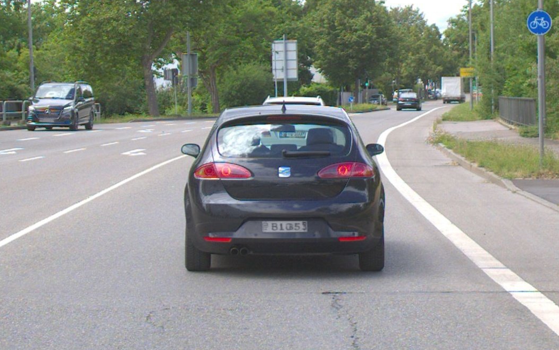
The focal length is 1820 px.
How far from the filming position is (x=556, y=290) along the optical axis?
14.7 meters

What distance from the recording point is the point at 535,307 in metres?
13.4

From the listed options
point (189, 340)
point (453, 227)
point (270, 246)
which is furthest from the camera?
point (453, 227)

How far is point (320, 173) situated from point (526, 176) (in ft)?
53.0

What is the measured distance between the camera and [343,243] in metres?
14.7

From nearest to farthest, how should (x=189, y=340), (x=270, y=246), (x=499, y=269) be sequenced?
(x=189, y=340)
(x=270, y=246)
(x=499, y=269)

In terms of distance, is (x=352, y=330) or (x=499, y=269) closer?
(x=352, y=330)

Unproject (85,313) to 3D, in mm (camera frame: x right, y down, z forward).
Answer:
(-1369, 970, 12910)

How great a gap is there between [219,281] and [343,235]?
126 cm

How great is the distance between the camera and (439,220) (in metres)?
22.4

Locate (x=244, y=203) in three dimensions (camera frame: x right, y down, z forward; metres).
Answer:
(-0.28, 0.23, 14.83)

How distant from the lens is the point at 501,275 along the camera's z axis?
51.9 feet

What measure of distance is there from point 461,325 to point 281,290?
2546mm

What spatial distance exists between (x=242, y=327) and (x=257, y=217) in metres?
2.60

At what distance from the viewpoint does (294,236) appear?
14653mm

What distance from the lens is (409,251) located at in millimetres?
18332

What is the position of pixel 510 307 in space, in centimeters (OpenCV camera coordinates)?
(170, 96, 1347)

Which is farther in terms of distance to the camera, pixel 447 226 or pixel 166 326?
pixel 447 226

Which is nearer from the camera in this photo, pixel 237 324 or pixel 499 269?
pixel 237 324

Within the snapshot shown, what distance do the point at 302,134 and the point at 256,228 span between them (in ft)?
8.91

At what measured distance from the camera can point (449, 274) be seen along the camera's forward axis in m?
16.0

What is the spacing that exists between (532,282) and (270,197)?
7.77 feet

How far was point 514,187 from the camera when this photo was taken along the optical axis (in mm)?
30072
